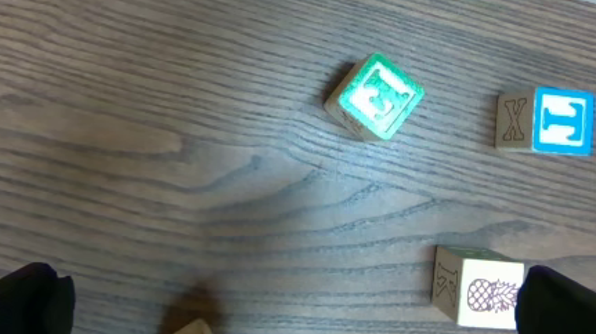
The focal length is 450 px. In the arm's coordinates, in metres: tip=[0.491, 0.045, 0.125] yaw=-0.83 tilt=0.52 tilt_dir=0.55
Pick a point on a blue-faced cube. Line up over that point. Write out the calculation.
Blue-faced cube: at (544, 115)
Where the gripper would land: (249, 214)
Offset right in the picture ≈ 0.135 m
Offset up in the picture ≈ 0.050 m
Picture right, in the arm's axes = (cos(yaw), sin(yaw)) = (cos(-0.83), sin(-0.83)) = (0.675, -0.738)
Picture up, in the arm's axes = (-sin(yaw), cos(yaw)) = (0.738, 0.675)
Move = offset right * picture right + offset up * picture up = 0.135 * (0.675, -0.738) + 0.050 * (0.738, 0.675) = (0.128, -0.066) m
New position = tip + move = (0.491, 0.045) + (0.128, -0.066) = (0.619, -0.021) m
Length of the move = sqrt(0.128^2 + (-0.066)^2) = 0.144 m
Lined up already (within 0.02 m)? 0.144 >= 0.02, so no
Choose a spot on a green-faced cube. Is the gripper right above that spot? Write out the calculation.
Green-faced cube: at (375, 98)
Where the gripper would land: (249, 214)
Offset right in the picture ≈ 0.053 m
Offset up in the picture ≈ 0.055 m
Picture right, in the arm's axes = (cos(yaw), sin(yaw)) = (cos(-0.83), sin(-0.83)) = (0.675, -0.738)
Picture up, in the arm's axes = (-sin(yaw), cos(yaw)) = (0.738, 0.675)
Move = offset right * picture right + offset up * picture up = 0.053 * (0.675, -0.738) + 0.055 * (0.738, 0.675) = (0.076, -0.002) m
New position = tip + move = (0.491, 0.045) + (0.076, -0.002) = (0.567, 0.043) m
Length of the move = sqrt(0.076^2 + (-0.002)^2) = 0.076 m
Lined up (within 0.02 m)? 0.076 >= 0.02, so no
